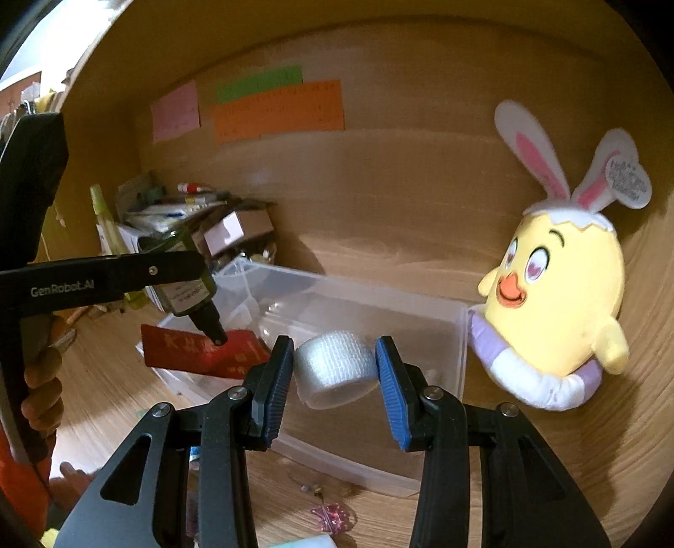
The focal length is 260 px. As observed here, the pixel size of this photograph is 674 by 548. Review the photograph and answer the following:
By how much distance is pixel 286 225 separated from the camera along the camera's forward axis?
0.37m

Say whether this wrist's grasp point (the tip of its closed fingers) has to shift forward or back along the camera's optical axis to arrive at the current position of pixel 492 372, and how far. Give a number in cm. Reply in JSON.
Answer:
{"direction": "forward", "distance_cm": 3.2}

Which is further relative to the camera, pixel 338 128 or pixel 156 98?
pixel 156 98

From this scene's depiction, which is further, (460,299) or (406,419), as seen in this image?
(460,299)

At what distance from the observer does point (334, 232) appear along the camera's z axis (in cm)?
34.9

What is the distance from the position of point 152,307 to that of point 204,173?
0.791 ft

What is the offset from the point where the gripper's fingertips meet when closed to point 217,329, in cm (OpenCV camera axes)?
(-9.1, 0.2, 5.8)

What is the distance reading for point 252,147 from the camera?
32.1 cm

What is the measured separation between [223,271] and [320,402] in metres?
0.22

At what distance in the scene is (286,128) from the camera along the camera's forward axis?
0.29 meters

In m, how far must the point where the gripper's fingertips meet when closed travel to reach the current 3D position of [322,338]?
0.02

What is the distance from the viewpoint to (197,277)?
0.500ft

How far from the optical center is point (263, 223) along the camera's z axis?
357 mm

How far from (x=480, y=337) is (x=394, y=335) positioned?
10.1cm

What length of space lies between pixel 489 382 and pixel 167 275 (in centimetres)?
29.4

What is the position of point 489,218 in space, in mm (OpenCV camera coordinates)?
(181, -71, 255)

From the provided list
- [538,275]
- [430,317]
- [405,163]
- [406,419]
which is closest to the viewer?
[406,419]

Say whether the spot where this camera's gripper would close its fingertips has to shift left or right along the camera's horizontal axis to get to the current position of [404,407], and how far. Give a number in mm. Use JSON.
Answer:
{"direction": "right", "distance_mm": 21}

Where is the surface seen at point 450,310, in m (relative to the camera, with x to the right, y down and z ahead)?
(0.108, 0.027, 0.220)

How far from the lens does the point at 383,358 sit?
0.332 ft

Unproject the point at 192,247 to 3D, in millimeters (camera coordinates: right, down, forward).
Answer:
(-93, -22, 154)

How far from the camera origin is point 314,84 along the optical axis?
0.24 m

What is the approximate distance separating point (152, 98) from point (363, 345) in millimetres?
559

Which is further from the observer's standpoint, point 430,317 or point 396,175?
point 396,175

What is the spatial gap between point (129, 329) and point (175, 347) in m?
0.23

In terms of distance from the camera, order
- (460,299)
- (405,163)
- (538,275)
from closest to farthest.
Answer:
(538,275) < (405,163) < (460,299)

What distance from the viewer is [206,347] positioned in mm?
214
